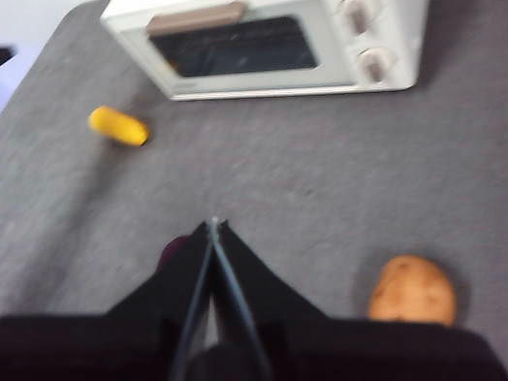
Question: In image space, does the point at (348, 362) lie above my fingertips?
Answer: No.

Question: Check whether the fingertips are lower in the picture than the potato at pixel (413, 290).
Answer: No.

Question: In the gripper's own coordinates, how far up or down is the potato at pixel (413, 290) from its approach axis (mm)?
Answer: 169 mm down.

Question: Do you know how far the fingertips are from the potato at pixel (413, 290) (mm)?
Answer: Around 296 mm.

